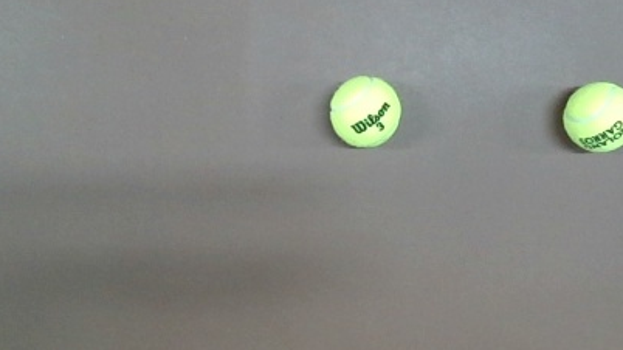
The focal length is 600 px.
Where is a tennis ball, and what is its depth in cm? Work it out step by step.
Pixel: (364, 109)
Edge pixels: (330, 111), (400, 111)
Span in the image = 400 - 330 = 70 px
True span ≈ 6.6 cm
Distance from the camera = focal length * true span / span in the image = 600 * 6.6 / 70 = 56.6 cm
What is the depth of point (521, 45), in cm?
60.4
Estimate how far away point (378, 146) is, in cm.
61.4
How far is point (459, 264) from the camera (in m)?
0.633
